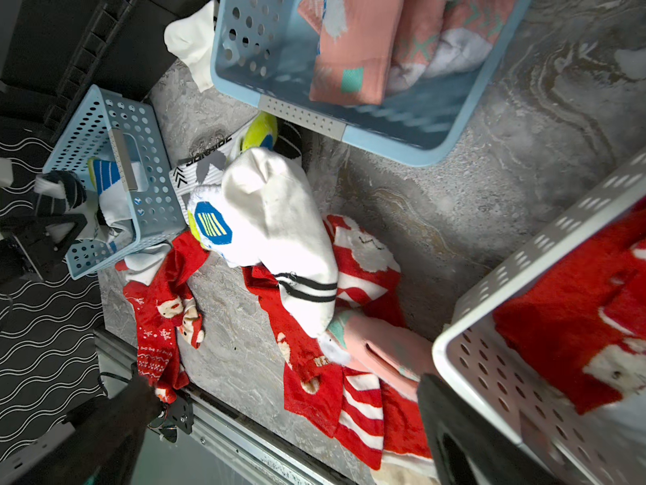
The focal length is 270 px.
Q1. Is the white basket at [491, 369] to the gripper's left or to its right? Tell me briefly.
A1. Right for the white basket at [491, 369].

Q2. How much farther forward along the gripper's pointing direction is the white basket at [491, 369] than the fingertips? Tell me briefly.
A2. Around 0.070 m to go.

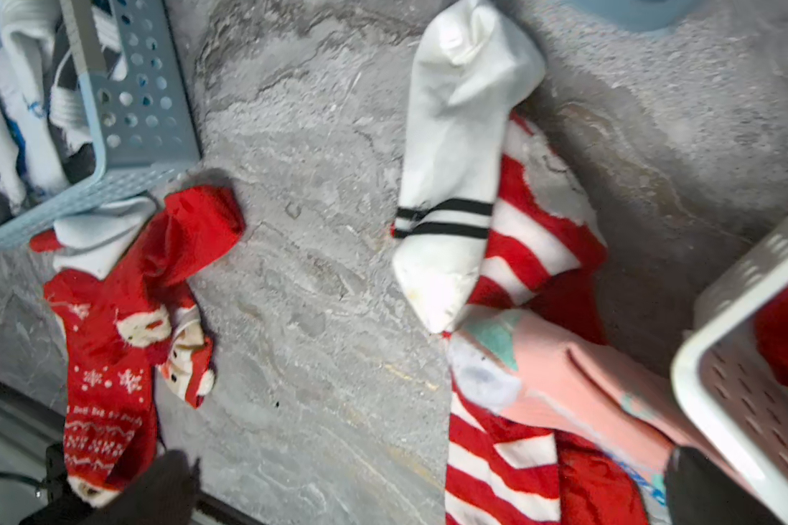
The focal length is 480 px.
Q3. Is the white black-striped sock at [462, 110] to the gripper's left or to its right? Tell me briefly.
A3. Right for the white black-striped sock at [462, 110].

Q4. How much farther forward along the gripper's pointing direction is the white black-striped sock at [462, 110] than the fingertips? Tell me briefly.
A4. Around 0.179 m to go.

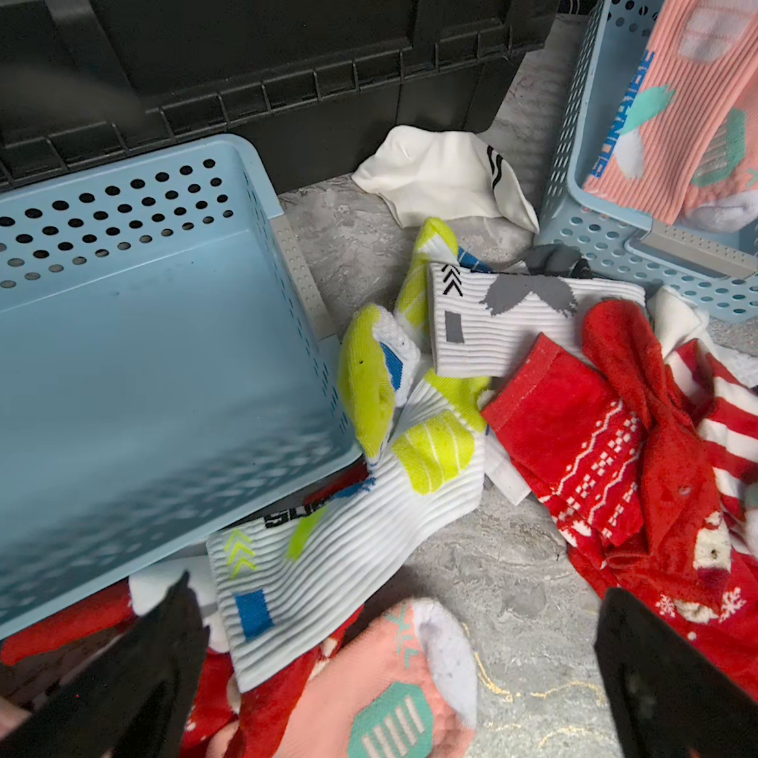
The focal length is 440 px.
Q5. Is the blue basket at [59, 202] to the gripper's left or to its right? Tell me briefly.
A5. Left for the blue basket at [59, 202].

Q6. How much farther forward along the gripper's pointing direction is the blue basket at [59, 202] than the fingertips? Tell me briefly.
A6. Around 0.210 m to go.

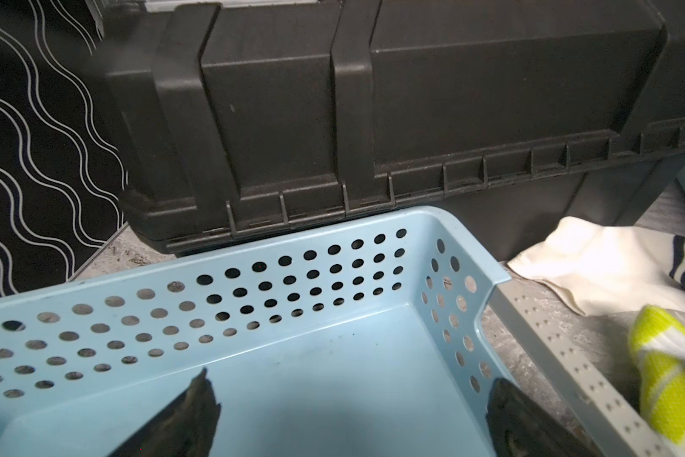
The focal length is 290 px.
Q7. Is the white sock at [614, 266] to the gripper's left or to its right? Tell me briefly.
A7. Right for the white sock at [614, 266].

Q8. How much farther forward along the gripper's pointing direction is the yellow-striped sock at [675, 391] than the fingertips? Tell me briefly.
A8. Around 0.035 m to go.

